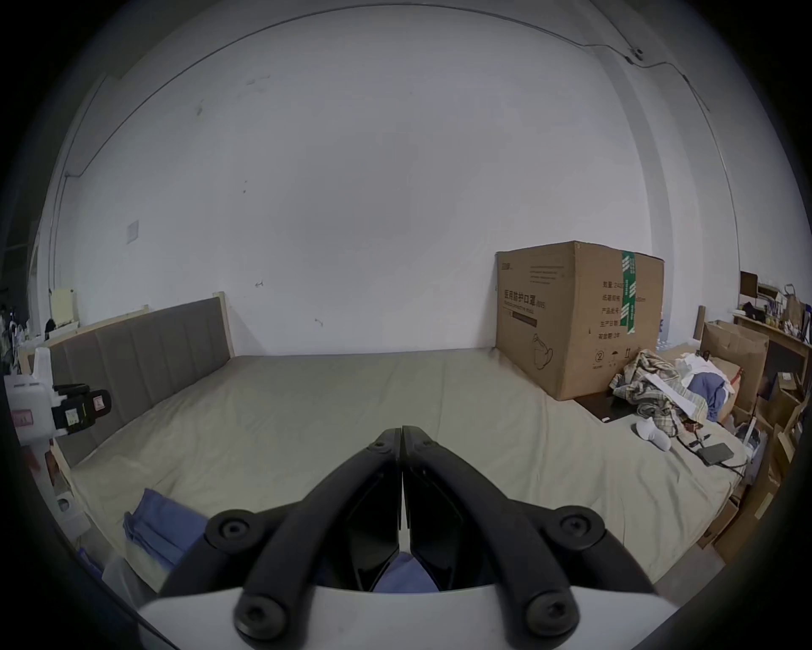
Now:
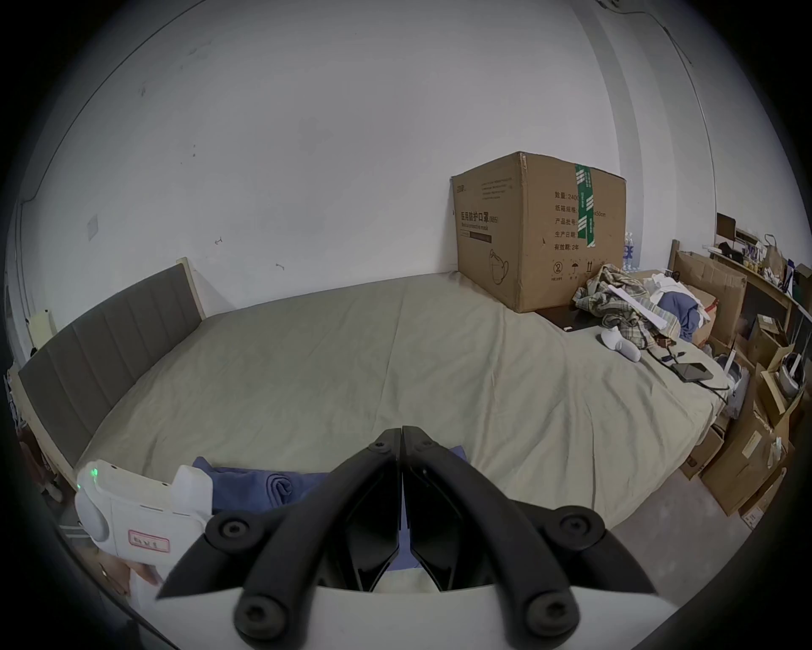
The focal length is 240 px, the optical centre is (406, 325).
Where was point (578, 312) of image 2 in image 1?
[614, 399]
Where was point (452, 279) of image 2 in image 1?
[491, 356]
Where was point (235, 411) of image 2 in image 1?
[269, 479]
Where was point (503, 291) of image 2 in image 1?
[544, 377]
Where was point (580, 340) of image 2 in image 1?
[617, 431]
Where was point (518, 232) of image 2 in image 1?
[566, 323]
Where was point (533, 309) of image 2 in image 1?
[573, 397]
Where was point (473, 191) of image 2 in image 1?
[519, 271]
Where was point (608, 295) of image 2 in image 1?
[644, 383]
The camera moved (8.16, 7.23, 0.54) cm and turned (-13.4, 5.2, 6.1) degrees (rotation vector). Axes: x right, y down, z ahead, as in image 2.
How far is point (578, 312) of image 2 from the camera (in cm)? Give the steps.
Same point in image 1: (614, 399)
Lens distortion: too large to triangulate
Depth by eye ≈ 66.9 cm
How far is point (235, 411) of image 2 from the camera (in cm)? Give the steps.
Same point in image 1: (269, 479)
Lens distortion: too large to triangulate
Depth by eye ≈ 42.3 cm
